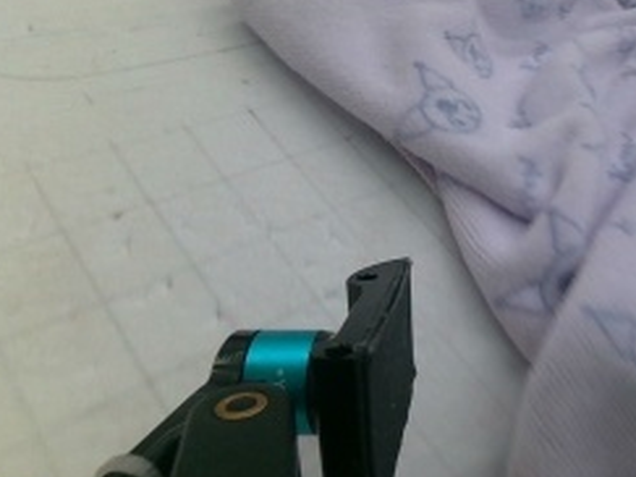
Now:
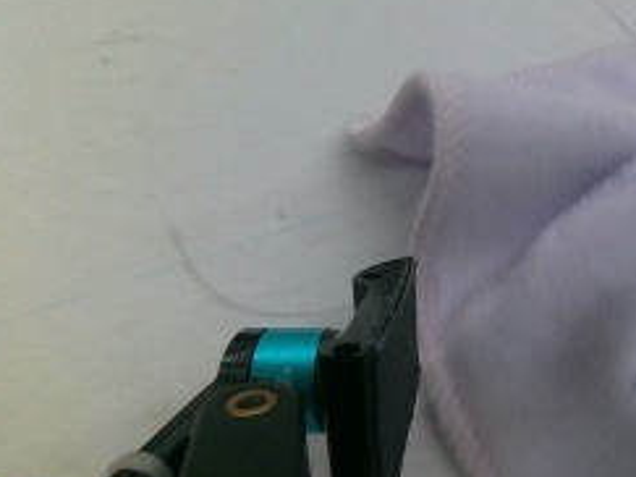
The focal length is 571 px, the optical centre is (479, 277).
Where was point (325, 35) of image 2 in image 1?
out of view
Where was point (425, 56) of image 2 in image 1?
out of view
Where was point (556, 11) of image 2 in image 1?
out of view
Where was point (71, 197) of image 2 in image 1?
out of view
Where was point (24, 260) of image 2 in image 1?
out of view
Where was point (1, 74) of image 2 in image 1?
out of view
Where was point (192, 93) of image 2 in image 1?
out of view
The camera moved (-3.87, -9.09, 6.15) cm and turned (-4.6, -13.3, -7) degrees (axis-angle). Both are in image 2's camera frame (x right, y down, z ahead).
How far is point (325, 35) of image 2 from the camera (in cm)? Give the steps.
Match in image 1: out of view, so can't triangulate
Depth ≈ 16.8 cm
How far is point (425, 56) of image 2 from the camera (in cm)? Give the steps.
Match in image 1: out of view, so can't triangulate
Depth ≈ 16.8 cm
